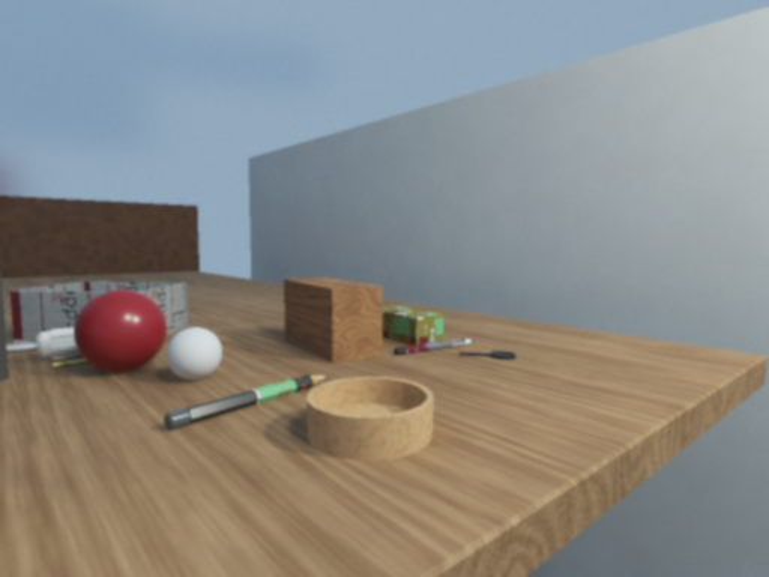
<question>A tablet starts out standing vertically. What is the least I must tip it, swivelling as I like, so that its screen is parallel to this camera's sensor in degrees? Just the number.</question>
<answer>6</answer>
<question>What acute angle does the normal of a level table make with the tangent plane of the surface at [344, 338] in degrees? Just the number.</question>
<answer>0</answer>
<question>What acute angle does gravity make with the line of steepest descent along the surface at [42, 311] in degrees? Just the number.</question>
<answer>0</answer>
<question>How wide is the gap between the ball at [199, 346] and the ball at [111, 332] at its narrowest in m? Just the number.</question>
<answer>0.020</answer>
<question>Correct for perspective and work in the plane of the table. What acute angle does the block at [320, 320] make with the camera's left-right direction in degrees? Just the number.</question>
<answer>58</answer>
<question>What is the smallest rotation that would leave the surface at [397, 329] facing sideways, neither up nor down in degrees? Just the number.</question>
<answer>0</answer>
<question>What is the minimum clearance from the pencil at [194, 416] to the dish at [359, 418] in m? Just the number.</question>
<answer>0.047</answer>
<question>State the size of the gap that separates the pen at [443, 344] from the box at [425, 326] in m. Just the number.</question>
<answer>0.015</answer>
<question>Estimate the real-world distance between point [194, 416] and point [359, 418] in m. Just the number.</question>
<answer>0.108</answer>
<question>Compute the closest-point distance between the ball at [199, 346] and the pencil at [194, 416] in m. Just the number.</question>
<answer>0.060</answer>
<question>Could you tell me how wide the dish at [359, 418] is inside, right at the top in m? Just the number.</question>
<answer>0.064</answer>
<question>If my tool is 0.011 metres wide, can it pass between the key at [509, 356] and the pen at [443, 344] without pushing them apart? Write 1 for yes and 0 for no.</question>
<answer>1</answer>
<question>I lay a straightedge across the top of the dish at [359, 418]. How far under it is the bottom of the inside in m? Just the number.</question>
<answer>0.016</answer>
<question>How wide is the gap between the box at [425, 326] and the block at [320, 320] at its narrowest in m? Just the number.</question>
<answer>0.042</answer>
